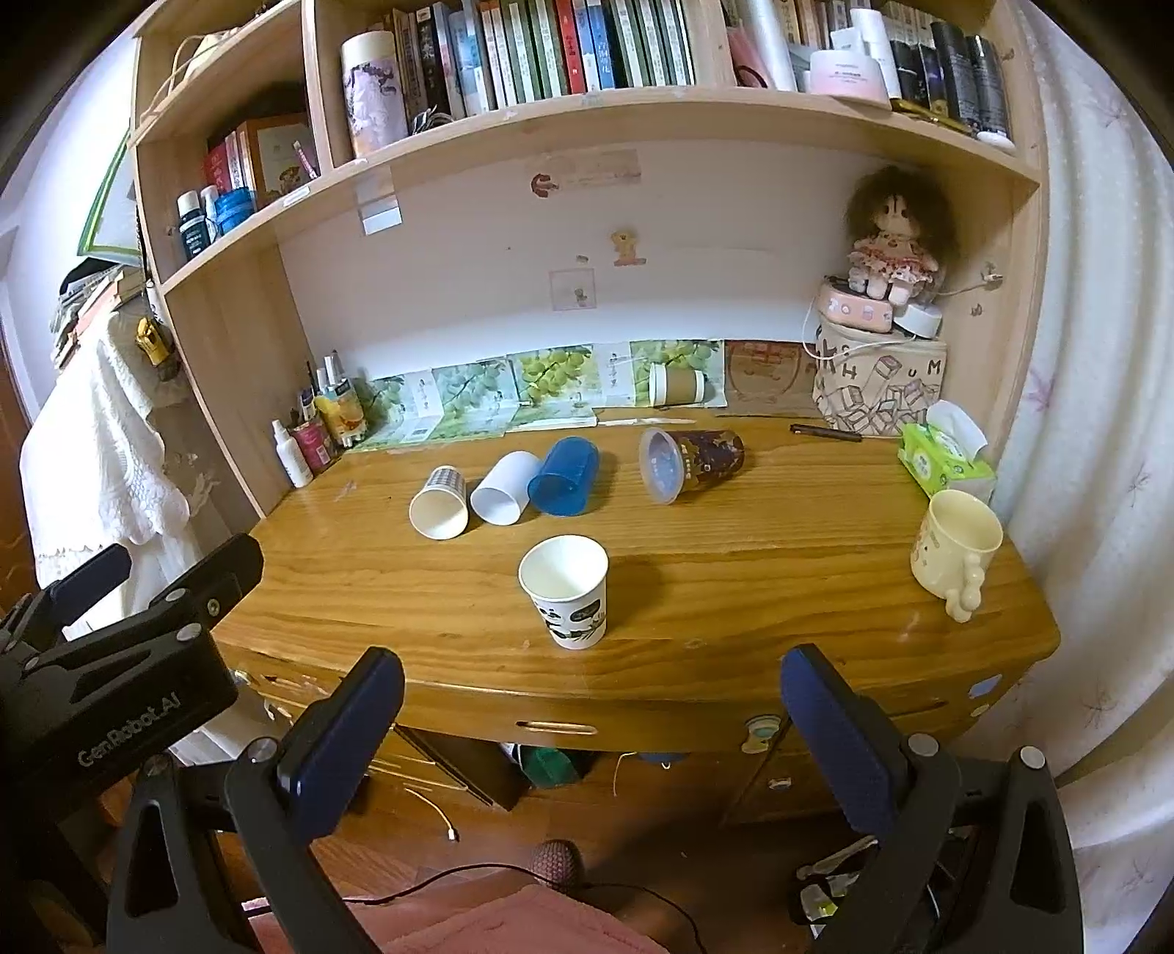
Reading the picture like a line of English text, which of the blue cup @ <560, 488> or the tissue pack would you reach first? The blue cup
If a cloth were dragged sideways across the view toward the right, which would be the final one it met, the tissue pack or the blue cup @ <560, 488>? The tissue pack
